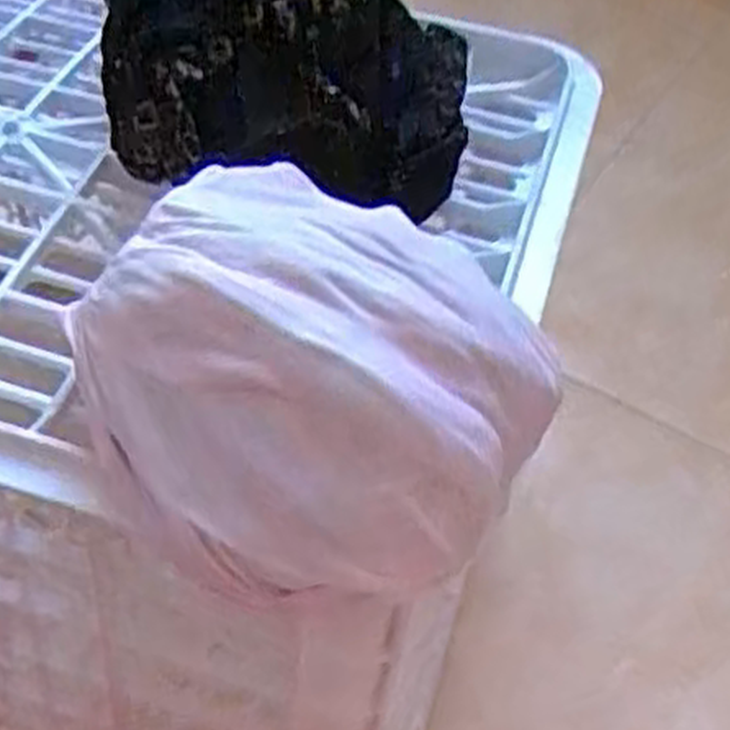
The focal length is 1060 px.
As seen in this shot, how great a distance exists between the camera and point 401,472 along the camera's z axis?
11.46 inches

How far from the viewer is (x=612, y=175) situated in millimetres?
921

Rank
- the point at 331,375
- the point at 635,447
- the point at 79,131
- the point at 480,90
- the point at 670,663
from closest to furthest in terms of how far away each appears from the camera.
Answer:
the point at 331,375 < the point at 79,131 < the point at 480,90 < the point at 670,663 < the point at 635,447

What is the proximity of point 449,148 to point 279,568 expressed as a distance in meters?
0.227

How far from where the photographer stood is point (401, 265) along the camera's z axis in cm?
31.4

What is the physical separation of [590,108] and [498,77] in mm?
48

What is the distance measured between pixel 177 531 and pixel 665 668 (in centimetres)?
39.8

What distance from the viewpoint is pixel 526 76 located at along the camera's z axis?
0.528 m

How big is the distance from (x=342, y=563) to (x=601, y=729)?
347mm

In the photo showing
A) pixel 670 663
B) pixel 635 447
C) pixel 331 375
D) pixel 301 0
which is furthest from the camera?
pixel 635 447

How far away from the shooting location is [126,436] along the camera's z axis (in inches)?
12.44

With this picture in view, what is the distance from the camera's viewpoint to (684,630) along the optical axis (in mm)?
621

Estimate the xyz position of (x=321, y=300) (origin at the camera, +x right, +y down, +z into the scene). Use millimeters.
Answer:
(-12, -18, 295)

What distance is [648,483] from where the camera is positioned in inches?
27.05

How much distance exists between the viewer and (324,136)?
421 millimetres

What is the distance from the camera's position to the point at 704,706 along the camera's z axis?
59.3cm

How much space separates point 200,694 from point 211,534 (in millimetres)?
160

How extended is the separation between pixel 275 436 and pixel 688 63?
3.125ft

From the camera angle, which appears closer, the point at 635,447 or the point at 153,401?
the point at 153,401

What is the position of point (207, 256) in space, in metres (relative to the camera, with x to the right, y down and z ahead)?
(-0.045, -0.031, 0.302)

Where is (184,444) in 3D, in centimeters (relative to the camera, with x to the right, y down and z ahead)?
(-5.2, 2.3, 29.9)

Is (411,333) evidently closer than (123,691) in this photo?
Yes

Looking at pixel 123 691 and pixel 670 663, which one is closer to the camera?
pixel 123 691
